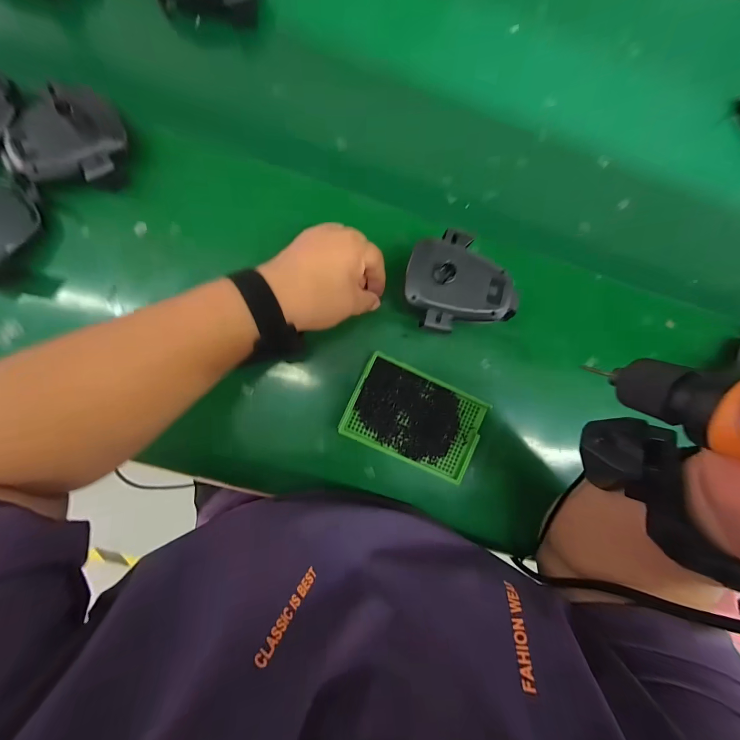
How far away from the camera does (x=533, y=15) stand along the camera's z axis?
410 millimetres

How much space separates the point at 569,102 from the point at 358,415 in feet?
1.605

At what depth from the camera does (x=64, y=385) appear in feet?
0.682

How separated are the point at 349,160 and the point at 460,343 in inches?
16.02

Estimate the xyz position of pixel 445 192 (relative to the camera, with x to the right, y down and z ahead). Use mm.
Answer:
(132, -309, 554)

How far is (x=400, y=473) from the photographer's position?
409 mm

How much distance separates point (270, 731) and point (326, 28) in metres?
0.751

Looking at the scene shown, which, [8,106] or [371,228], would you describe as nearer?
[8,106]

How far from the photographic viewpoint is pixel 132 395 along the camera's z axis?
0.768 feet

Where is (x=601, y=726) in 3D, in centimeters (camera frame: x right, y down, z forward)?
(12.3, 19.0, 17.0)

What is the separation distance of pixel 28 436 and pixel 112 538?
0.300 metres

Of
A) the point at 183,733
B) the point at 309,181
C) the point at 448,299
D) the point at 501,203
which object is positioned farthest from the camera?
the point at 309,181

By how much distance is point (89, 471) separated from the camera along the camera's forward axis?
221 millimetres

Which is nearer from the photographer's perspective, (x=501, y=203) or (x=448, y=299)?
(x=448, y=299)

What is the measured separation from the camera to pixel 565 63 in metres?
0.407

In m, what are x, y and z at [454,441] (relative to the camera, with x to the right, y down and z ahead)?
(0.090, 0.076, 0.340)

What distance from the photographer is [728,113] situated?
0.408 meters

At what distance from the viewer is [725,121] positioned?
415 mm

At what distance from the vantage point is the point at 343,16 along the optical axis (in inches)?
18.66

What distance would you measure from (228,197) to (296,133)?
0.158 metres

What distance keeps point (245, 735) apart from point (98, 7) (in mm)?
660

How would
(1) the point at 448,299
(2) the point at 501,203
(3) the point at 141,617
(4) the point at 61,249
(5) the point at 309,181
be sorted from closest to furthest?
(3) the point at 141,617 < (1) the point at 448,299 < (4) the point at 61,249 < (2) the point at 501,203 < (5) the point at 309,181

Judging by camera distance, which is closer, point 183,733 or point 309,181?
point 183,733
